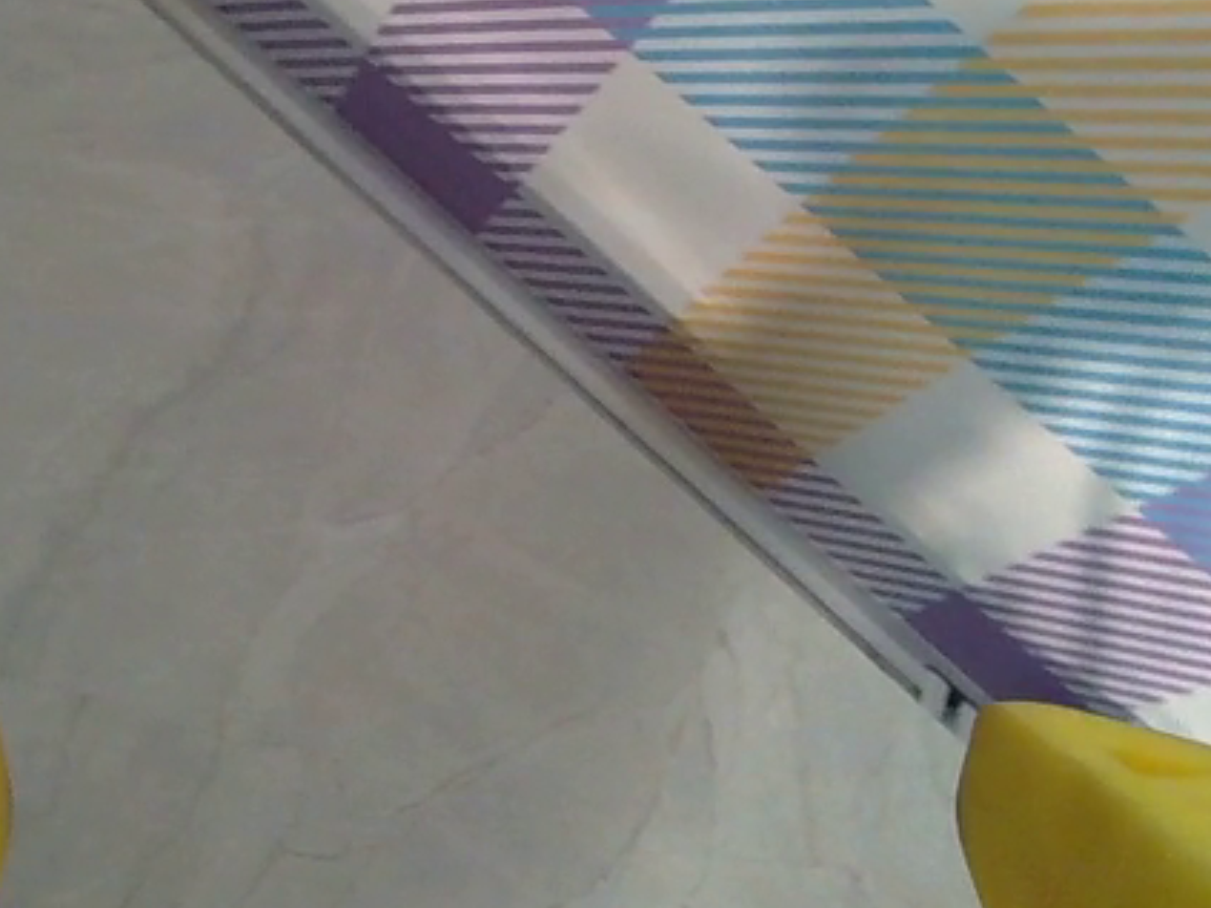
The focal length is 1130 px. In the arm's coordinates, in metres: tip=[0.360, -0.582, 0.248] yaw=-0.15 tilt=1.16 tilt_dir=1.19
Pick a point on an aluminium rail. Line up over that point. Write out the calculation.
Aluminium rail: pixel (433, 213)
Going straight down, the gripper lands: below the picture
Gap right in the picture ≈ 0.106 m
Gap up in the picture ≈ 0.309 m
Picture right, in the arm's axes = (cos(yaw), sin(yaw)) = (cos(-0.15), sin(-0.15)) = (0.989, -0.149)
Picture up, in the arm's axes = (-sin(yaw), cos(yaw)) = (0.149, 0.989)
Move = gap right * picture right + gap up * picture up = 0.106 * (0.989, -0.149) + 0.309 * (0.149, 0.989) = (0.151, 0.290) m
Goal = tip + move = (0.360, -0.582) + (0.151, 0.290) = (0.511, -0.292) m
Length of the move = sqrt(0.151^2 + 0.290^2) = 0.327 m
Already lined up (within 0.02 m)? 0.327 >= 0.02, so no
